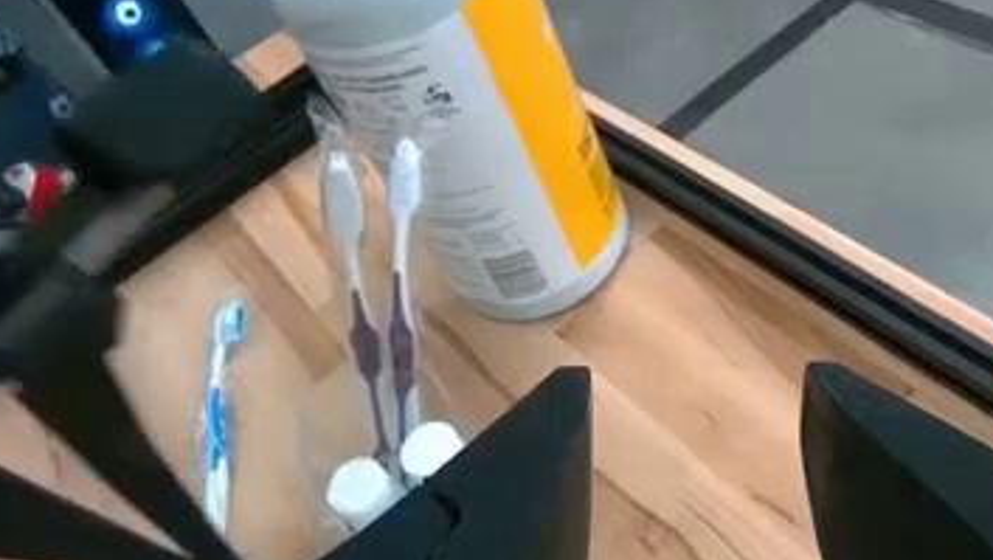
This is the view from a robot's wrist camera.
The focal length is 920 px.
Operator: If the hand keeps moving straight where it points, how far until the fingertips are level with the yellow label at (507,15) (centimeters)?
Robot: ~29.4cm
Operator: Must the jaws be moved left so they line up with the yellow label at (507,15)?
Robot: Yes
